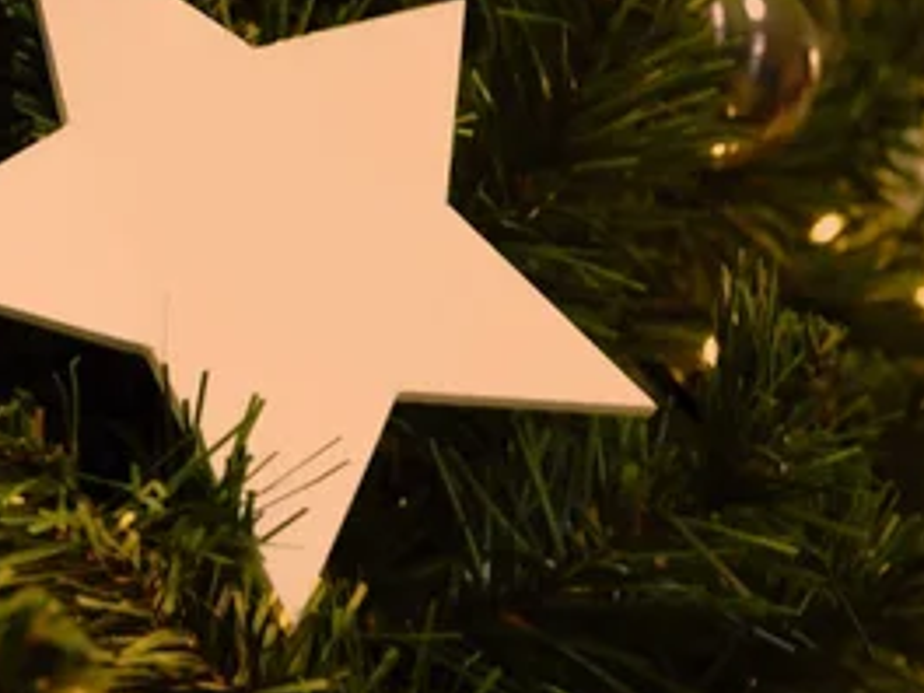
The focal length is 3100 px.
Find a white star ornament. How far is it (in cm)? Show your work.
Location: (250, 236)
Edges: (61, 110), (642, 411)
Size in pixels = √((642 − 61)² + (411 − 110)²) = 654 px
Actual size ≈ 11.6 cm
Distance from the camera = focal length × actual size ÷ size in pixels = 3100 × 11.6 ÷ 654 = 55.0 cm
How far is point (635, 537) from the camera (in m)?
0.55
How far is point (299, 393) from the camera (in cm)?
54.6
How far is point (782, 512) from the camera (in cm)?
55.1
